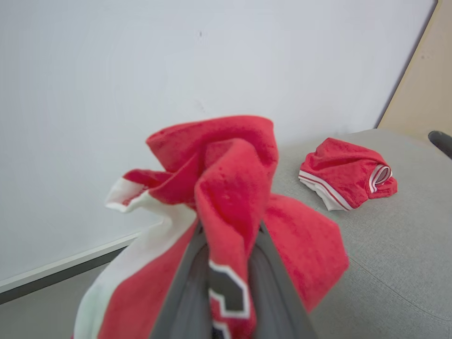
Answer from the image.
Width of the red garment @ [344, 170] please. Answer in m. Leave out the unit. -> 0.135
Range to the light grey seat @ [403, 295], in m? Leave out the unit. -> 0.339
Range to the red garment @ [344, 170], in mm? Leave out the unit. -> 442
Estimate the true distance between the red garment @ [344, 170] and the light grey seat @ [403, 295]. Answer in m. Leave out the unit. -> 0.226
